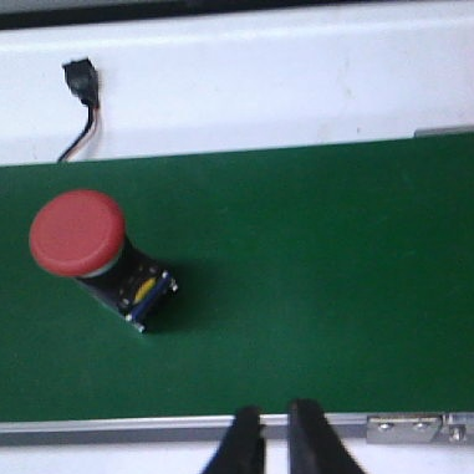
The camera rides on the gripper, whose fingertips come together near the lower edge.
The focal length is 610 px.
The TCP must translate sideways to align with the red button, by 0.080 m to the left.
In the gripper's frame, the small black connector at (x=80, y=71) sits relative to its pointing line, up or down, at 0.058 m up.
Counting only the direction the gripper points, the small black connector at (x=80, y=71) is ahead of the jaw tips by 0.368 m.
The left-right offset of the small black connector at (x=80, y=71) with respect to the end effector is 0.144 m to the left.
The distance from the camera to the red button is 0.239 m.
